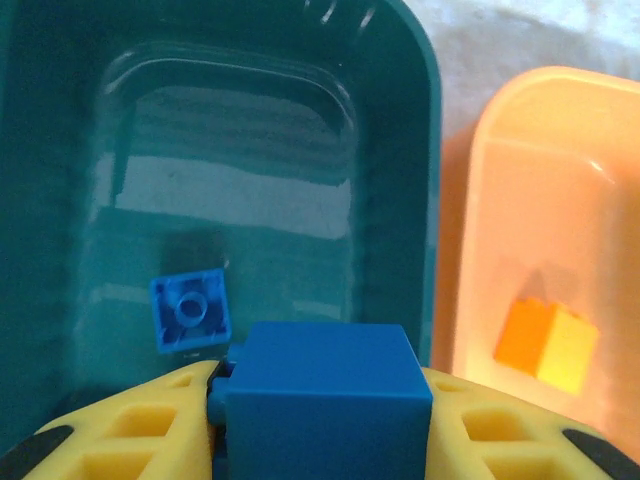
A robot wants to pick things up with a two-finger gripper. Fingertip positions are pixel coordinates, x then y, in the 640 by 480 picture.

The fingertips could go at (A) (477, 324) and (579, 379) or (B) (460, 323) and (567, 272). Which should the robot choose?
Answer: A

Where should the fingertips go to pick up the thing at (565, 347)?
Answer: [[518, 389], [558, 299]]

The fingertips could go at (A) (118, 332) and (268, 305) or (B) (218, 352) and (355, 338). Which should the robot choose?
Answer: A

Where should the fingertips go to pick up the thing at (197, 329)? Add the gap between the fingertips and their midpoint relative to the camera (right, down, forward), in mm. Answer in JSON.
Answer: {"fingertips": [[134, 314], [250, 296]], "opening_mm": 55, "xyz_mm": [-58, 30, 193]}

